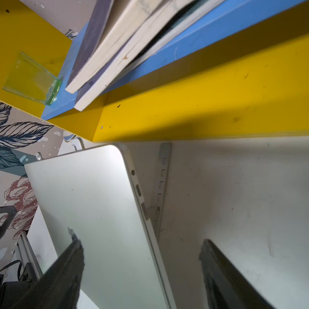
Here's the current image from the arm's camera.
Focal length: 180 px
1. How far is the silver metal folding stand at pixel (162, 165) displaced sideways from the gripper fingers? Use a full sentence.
Relative to the jaws, the side-to-side position of the silver metal folding stand at pixel (162, 165) is 0.03 m to the right.
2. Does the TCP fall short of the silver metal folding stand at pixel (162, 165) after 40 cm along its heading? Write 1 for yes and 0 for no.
0
